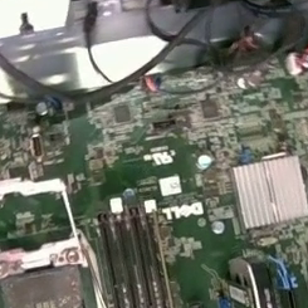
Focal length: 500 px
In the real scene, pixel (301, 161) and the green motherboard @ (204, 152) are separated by 66 millimetres, point to point.
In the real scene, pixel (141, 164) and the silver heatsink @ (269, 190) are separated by 86 millimetres, point to point.
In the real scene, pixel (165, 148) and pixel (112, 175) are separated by 39 millimetres, point to point.
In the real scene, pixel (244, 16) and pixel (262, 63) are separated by 33 millimetres, point to point.
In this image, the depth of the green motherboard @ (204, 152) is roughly 336 millimetres.
